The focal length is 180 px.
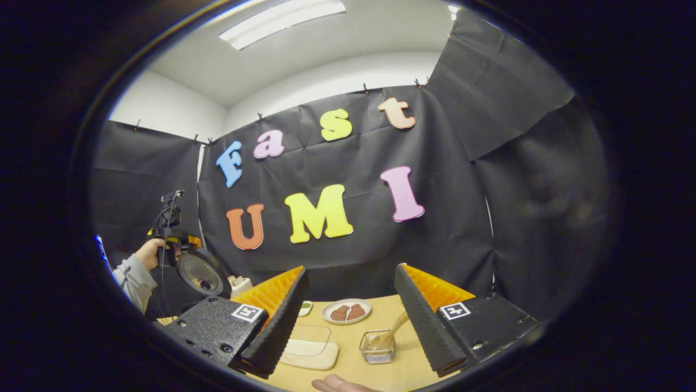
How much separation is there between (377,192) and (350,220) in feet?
0.693

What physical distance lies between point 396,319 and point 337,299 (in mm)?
432

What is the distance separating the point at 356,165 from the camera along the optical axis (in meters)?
0.939

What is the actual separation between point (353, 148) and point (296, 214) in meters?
0.524

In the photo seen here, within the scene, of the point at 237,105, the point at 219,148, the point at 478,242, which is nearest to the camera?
the point at 478,242

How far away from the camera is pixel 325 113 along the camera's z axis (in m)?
1.033

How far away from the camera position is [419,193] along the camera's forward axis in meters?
0.832

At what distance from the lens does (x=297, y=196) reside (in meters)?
0.954

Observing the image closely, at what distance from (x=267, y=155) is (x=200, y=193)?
608 mm

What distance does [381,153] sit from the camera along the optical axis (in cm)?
91.3

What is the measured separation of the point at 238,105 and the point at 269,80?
1.894 ft

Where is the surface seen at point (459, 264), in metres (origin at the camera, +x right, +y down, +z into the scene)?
(0.580, 0.385, 0.720)

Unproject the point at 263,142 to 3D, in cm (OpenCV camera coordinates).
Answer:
(-59.1, -45.0, 105.9)

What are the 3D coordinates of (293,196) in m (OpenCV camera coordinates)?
(-0.306, -0.016, 0.956)

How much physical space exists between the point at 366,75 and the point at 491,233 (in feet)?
6.132

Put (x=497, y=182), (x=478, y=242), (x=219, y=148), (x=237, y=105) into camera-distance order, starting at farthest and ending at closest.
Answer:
(x=237, y=105), (x=219, y=148), (x=478, y=242), (x=497, y=182)

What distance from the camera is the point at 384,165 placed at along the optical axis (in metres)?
0.902

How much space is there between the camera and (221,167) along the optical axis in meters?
1.027

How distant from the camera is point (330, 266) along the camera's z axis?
83.4cm

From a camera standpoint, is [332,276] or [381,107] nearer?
[332,276]

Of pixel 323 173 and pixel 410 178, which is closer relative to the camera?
pixel 410 178

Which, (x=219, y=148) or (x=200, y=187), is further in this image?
(x=219, y=148)

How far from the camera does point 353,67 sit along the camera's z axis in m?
1.442
